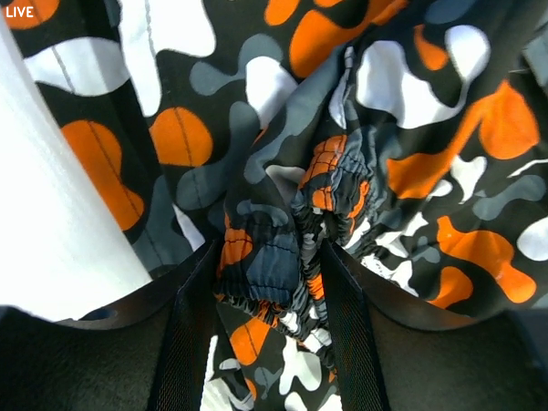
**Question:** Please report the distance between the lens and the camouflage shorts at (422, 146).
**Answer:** Roughly 5.5in.

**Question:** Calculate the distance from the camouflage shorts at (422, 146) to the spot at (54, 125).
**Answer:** Around 5.3in.

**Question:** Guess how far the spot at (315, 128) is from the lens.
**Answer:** Roughly 5.5in from the viewpoint.

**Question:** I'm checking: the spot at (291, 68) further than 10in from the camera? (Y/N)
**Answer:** N

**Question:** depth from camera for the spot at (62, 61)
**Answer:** Around 4.4in.

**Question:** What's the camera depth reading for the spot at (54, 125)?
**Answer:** Somewhere near 4.8in.

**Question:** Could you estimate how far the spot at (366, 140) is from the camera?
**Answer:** 5.5in, roughly.

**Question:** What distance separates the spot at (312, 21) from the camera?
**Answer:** The camera is 5.5in from the spot at (312, 21).

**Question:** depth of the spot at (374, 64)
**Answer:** 5.3in, roughly.

